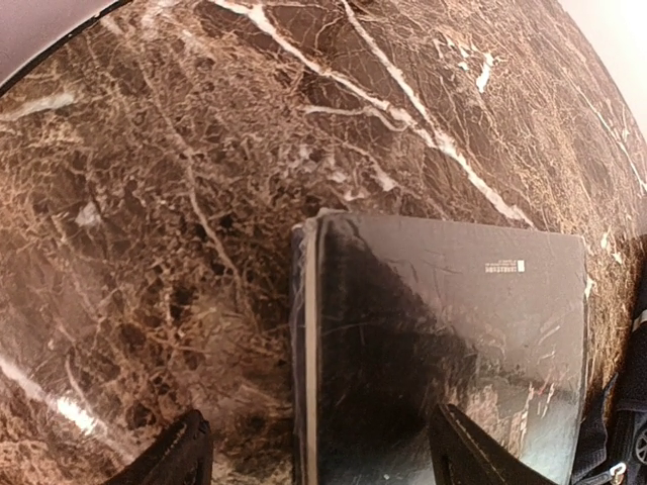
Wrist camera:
The range from the camera to pixel 411,233 is 4.1 inches.
Measured point to point, pixel 577,156 and pixel 357,66 are 6.9 inches apart.
The estimated depth of pixel 258,452 from the camera is 3.9 inches.
From the lens, pixel 437,150 is about 5.6 inches away.
